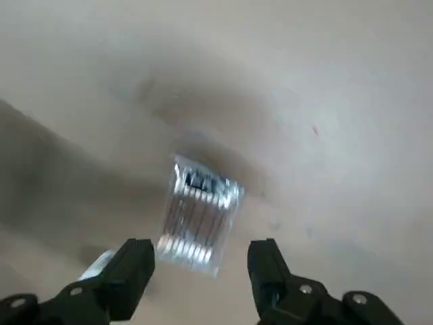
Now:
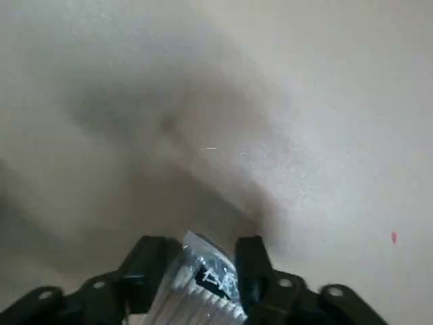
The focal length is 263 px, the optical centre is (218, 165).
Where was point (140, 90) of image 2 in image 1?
[124, 70]
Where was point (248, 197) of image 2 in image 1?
[205, 114]
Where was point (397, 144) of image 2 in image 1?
[286, 51]
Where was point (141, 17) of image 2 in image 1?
[111, 28]
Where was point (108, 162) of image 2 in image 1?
[120, 118]
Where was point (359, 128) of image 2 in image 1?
[258, 49]
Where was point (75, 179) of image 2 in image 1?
[105, 133]
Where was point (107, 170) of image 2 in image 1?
[120, 122]
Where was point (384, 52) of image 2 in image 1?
out of view
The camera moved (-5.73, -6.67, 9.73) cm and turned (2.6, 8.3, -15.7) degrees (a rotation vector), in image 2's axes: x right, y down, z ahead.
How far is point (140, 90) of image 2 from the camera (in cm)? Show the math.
Match in image 1: (124, 70)
Lens distortion: small
With the camera's turn undone = (124, 70) rotated by (-2.6, -8.3, 15.7) degrees = (111, 50)
Shift in y = 50 - 90 = -40 px
Pixels from centre = 50 - 165 = -115 px
Depth = (focal length * move down - pixels from centre * move ahead) / shift = (263 * (-6.67) - (-115) * 9.73) / (-40) = (-1754.21 - (-1118.95)) / (-40) = -635.26 / (-40) = 15.9 cm
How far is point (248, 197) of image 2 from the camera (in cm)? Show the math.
Match in image 1: (205, 114)
Lens distortion: small
With the camera's turn undone = (205, 114) rotated by (-2.6, -8.3, 15.7) degrees = (180, 119)
Shift in y = 119 - 197 = -78 px
Pixels from centre = 119 - 165 = -46 px
Depth = (focal length * move down - pixels from centre * move ahead) / shift = (263 * (-6.67) - (-46) * 9.73) / (-78) = (-1754.21 - (-447.58)) / (-78) = -1306.63 / (-78) = 16.8 cm
